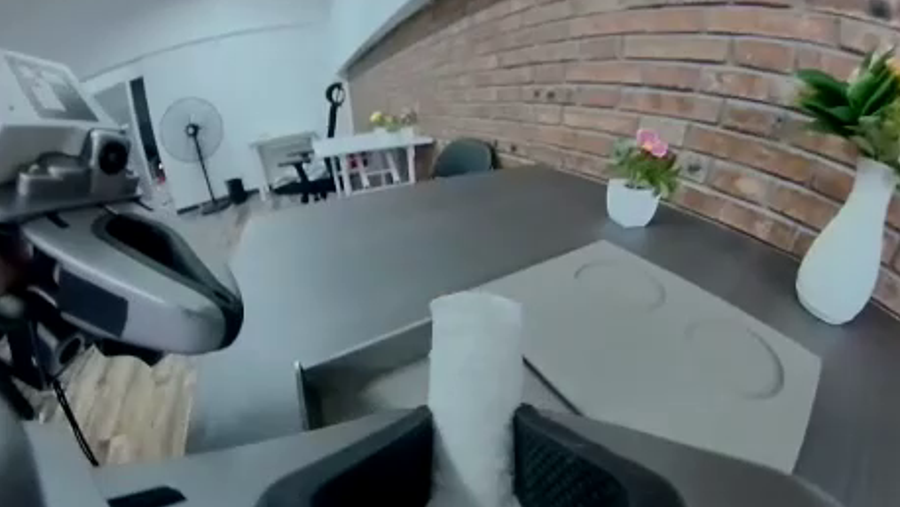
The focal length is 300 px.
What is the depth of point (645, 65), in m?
0.53
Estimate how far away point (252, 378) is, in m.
0.21
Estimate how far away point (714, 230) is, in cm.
47.2
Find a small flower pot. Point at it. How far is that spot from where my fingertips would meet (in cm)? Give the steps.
Where the fingertips would meet: at (461, 398), depth ≈ 10.7 cm
Small flower pot: at (639, 191), depth ≈ 44.5 cm
Forward = object depth − fingertip depth = 44.5 − 10.7 = 33.8 cm
Right of the fingertips ≈ 26.7 cm
Down from the fingertips ≈ -16.2 cm
Distance = √(forward² + right² + down²) = √(33.8² + 26.7² + (-16.2)²) = 46.0 cm
